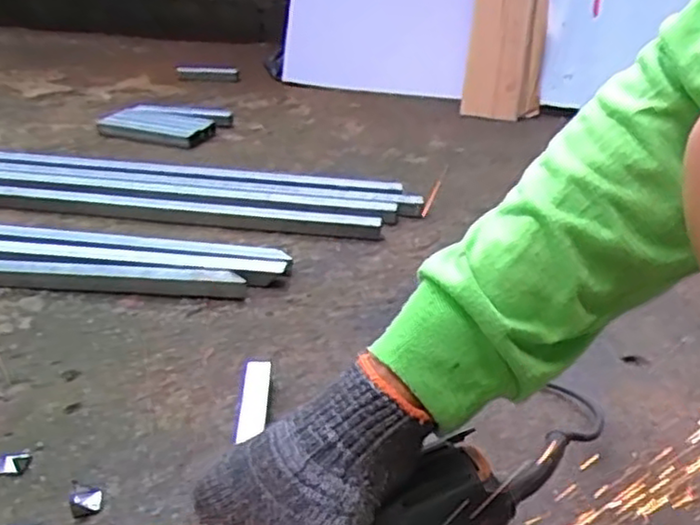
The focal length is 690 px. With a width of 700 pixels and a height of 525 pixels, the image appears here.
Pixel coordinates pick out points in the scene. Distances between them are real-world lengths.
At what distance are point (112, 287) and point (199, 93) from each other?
694 millimetres

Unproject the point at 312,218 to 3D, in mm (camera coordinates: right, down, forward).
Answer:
(-45, -52, 821)

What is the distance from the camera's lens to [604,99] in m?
0.332

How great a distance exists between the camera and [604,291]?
1.081ft

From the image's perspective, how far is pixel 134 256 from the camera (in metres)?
0.707

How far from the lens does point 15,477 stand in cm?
48.0

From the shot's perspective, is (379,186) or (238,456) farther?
(379,186)

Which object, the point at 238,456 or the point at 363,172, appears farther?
the point at 363,172

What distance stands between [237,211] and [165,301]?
0.188m

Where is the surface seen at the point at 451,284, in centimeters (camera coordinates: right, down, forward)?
(4.6, 1.0, 31.2)

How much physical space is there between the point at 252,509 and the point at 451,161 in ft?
2.713

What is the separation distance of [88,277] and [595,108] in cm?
51.8

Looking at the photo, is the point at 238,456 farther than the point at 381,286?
No

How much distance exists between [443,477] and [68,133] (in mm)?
886

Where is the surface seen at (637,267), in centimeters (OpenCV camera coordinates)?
(13.7, 0.2, 32.7)

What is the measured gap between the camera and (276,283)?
0.710m

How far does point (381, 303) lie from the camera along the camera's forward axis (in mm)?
690

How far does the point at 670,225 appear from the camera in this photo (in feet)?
1.039

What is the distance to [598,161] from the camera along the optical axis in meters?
0.319

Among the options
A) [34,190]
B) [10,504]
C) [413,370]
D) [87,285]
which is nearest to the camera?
[413,370]

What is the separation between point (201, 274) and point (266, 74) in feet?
2.546

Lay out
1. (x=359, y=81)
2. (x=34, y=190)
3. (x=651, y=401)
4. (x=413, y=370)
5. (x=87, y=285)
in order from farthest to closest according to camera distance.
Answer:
(x=359, y=81) > (x=34, y=190) > (x=87, y=285) > (x=651, y=401) > (x=413, y=370)

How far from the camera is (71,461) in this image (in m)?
0.498
